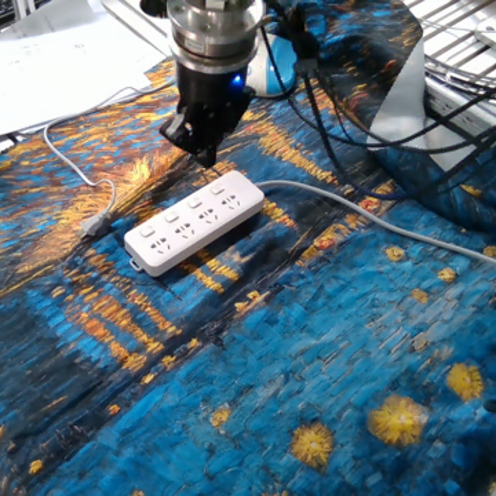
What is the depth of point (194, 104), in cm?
65.7
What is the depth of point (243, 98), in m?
0.714
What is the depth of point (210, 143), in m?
0.728
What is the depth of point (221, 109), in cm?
69.3
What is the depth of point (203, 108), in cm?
67.2
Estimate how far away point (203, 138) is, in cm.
71.2
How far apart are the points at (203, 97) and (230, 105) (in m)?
0.058
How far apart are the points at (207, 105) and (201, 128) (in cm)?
3.9
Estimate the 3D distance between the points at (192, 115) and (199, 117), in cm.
1.4
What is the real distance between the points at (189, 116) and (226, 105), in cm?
4.6
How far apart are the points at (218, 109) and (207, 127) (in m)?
0.023
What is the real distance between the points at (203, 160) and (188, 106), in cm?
10.6
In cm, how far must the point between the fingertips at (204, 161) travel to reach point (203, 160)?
1.7
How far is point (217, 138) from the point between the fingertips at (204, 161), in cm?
4.8
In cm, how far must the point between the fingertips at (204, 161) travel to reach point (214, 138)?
4.8
